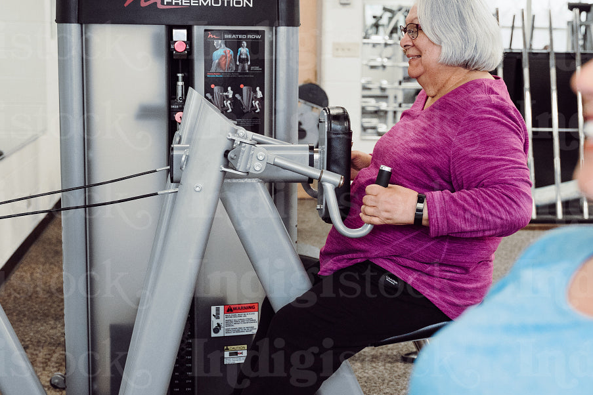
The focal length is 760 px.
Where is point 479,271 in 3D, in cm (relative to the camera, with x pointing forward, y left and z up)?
(177, -43, -17)

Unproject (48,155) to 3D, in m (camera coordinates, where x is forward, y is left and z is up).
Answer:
(5.93, 1.89, 0.33)

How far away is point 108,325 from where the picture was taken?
242cm

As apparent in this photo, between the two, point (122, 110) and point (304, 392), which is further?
point (122, 110)

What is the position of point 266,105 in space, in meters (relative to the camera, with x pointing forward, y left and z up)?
(2.41, 0.09, 0.29)

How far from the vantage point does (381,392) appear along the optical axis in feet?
9.18

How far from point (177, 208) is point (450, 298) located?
0.64 m

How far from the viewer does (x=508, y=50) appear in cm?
555

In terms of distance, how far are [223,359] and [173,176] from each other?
95 cm

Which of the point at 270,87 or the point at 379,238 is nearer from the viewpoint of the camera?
the point at 379,238

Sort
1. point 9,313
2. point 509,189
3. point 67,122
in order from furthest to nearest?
point 9,313, point 67,122, point 509,189

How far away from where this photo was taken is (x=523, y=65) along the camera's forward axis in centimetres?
546

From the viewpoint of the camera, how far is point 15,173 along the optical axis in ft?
15.3

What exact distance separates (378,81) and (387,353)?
3.60 meters

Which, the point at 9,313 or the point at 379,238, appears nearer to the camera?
the point at 379,238

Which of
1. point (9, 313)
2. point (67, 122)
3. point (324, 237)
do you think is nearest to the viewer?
point (67, 122)

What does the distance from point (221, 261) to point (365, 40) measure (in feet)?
13.9

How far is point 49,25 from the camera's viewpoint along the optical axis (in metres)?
5.85

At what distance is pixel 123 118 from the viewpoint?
7.69 feet

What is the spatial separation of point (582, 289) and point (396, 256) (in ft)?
3.55

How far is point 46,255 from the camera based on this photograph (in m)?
4.69

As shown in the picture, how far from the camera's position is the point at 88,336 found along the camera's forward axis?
240 centimetres

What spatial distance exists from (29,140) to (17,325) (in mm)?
2046
